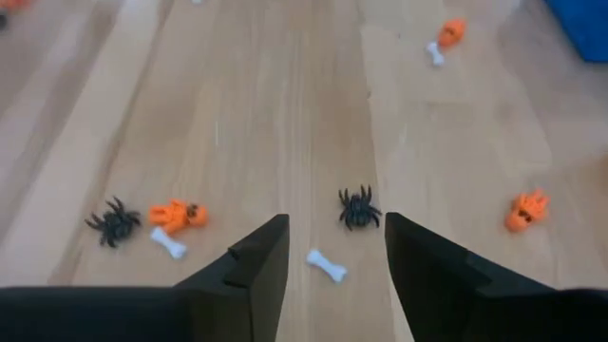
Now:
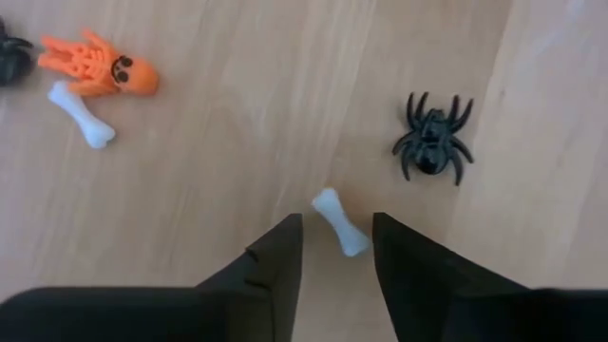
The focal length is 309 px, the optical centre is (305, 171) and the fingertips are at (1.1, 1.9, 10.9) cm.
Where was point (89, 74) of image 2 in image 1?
[174, 218]
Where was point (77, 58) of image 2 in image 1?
[168, 212]
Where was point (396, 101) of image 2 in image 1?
[333, 196]
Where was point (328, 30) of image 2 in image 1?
[290, 169]
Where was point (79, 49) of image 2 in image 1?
[169, 207]
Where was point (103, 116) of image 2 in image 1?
[179, 241]
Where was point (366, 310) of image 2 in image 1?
[358, 318]
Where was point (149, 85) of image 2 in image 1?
[204, 218]
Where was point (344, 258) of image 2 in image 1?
[335, 284]
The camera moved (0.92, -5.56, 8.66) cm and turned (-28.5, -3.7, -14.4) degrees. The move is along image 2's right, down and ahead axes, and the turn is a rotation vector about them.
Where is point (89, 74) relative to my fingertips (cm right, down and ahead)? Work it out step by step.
In image 1: (174, 218)
Lens distortion: small
Without the rotation = (174, 218) rotated by (28.5, 3.7, 14.4) degrees = (200, 27)
Shift in x = 200 - 89 = 111 px
Pixels from centre = 200 - 305 = -105 px
Depth = (focal length * move right - pixels from centre * move ahead) / shift = (309 * 0.92 - (-105) * 8.66) / 111 = (284.28 - (-909.3)) / 111 = 1193.58 / 111 = 10.8 cm
Right of the camera = (x - centre x) * depth / focal length = (89 - 305) * 10.8 / 309 = -7.5 cm
Down from the camera = (y - centre y) * depth / focal length = (74 - 171) * 10.8 / 309 = -3.4 cm
From the fingertips = (right, down, depth) - fingertips = (-7.5, -3.4, 10.8) - (1.1, 1.9, 10.9) = (-8.6, -5.3, -0.1) cm
Between the fingers? no
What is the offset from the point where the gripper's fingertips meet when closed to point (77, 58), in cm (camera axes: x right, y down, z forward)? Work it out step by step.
In image 1: (168, 212)
Lens distortion: small
Without the rotation = (168, 212) rotated by (28.5, 3.7, 14.4) degrees = (195, 19)
Shift in x = 195 - 77 = 118 px
Pixels from centre = 195 - 305 = -110 px
Depth = (focal length * move right - pixels from centre * move ahead) / shift = (309 * 0.92 - (-110) * 8.66) / 118 = (284.28 - (-952.6)) / 118 = 1236.88 / 118 = 10.5 cm
Right of the camera ~ -7.9 cm
Down from the camera ~ -3.9 cm
From the fingertips = (right, down, depth) - fingertips = (-7.9, -3.9, 10.5) - (1.1, 1.9, 10.9) = (-9.0, -5.8, -0.4) cm
Between the fingers? no
